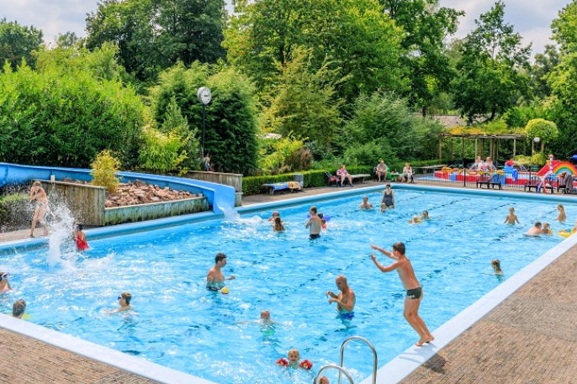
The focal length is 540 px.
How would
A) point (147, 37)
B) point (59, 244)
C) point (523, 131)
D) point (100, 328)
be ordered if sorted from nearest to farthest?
1. point (100, 328)
2. point (59, 244)
3. point (523, 131)
4. point (147, 37)

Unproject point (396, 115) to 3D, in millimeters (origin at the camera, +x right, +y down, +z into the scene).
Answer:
(7109, -5064, 36216)

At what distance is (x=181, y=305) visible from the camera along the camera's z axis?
10.6 meters

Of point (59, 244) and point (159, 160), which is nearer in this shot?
point (59, 244)

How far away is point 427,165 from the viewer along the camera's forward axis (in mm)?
38728

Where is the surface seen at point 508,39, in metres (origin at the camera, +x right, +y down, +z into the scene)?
(21.63, -15.03, 54.49)

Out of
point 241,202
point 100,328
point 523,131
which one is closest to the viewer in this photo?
point 100,328

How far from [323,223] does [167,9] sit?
45.7m

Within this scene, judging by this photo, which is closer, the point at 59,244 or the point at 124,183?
the point at 59,244

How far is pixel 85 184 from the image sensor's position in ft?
55.4

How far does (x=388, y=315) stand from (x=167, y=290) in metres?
4.56

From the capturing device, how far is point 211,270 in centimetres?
1153

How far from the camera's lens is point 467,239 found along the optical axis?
59.3ft

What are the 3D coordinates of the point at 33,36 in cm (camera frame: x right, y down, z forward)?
(-3568, -2175, 7342)

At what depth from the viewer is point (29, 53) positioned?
2776 inches

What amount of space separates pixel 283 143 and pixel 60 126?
40.5 feet

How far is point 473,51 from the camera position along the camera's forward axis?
52484mm

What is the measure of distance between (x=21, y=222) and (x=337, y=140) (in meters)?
22.9

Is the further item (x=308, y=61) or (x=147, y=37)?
(x=147, y=37)

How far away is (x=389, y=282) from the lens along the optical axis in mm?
12979

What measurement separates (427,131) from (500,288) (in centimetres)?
3075

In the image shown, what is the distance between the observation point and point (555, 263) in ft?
41.3

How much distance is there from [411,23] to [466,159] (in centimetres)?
1242
